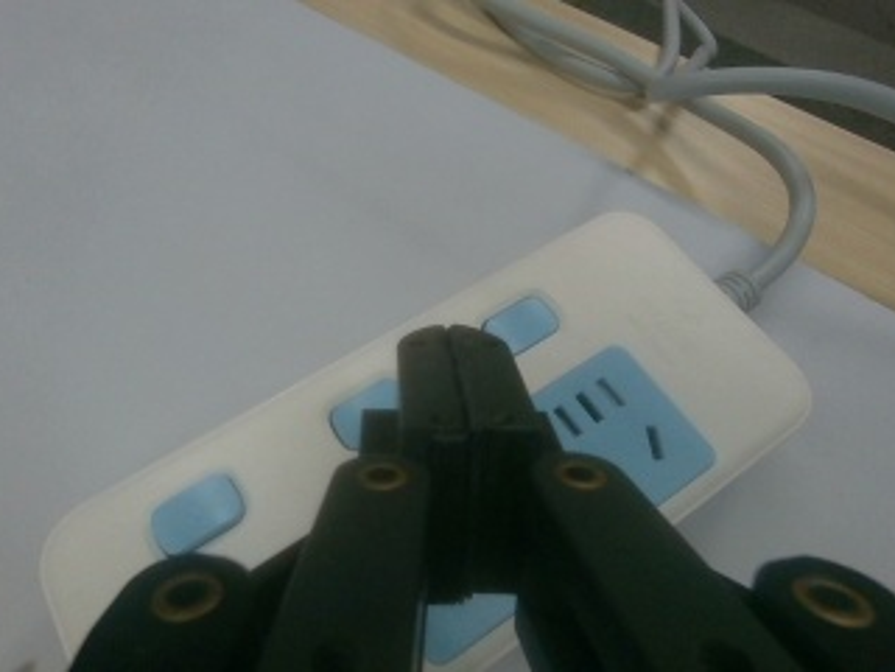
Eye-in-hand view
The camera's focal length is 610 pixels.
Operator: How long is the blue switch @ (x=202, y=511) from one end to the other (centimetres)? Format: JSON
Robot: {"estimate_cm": 1.9}
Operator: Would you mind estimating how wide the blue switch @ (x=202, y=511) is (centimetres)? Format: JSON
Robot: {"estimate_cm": 1.2}
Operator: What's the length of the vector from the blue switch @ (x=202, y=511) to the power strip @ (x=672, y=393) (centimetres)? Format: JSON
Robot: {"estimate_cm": 10.8}
